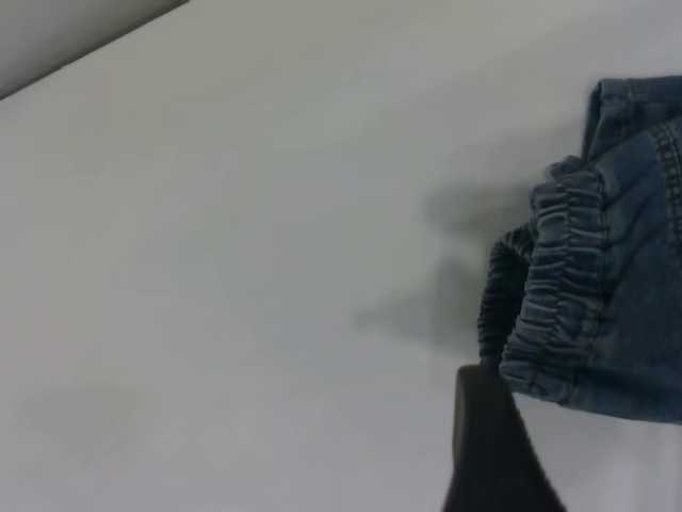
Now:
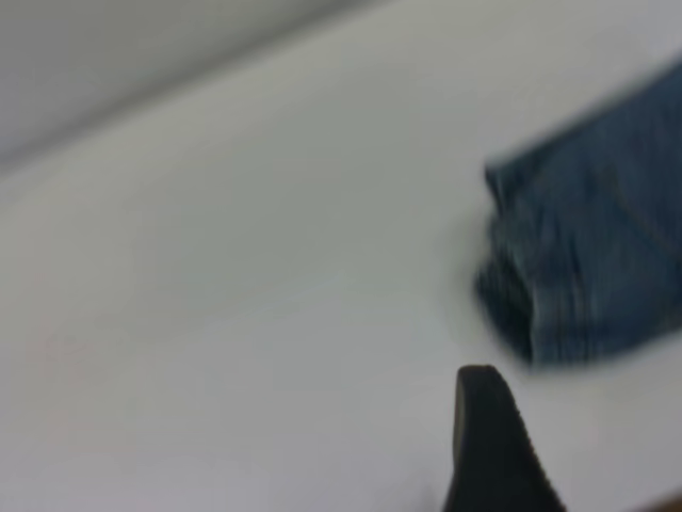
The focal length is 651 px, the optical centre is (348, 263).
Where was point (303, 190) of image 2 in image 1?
[253, 246]
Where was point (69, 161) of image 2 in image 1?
out of view
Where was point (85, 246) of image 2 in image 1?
out of view
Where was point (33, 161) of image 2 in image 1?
out of view
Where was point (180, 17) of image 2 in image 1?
out of view
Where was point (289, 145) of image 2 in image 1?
[231, 165]
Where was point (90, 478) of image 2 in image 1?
out of view
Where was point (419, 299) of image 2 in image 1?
[417, 447]
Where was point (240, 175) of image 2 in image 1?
[163, 210]
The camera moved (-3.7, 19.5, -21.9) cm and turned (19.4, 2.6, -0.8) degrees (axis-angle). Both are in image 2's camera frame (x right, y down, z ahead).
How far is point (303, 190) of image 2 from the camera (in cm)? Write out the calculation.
Same point in image 1: (253, 246)
Lens distortion: small
Without the rotation = (253, 246) rotated by (-19.4, -2.6, 0.8) degrees = (215, 472)
Disparity in y = 472 - 190 = 282 px
Pixels from centre = 472 - 263 = 209 px
Depth = (focal length × move down - pixels from centre × move ahead) / disparity = (651 × 19.5 - 209 × (-21.9)) / 282 = (12694.5 - (-4577.1)) / 282 = 17271.6 / 282 = 61.2 cm
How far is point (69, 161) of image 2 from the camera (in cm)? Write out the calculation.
Same point in image 1: out of view, so can't triangulate
Depth by eye ≈ 69.9 cm
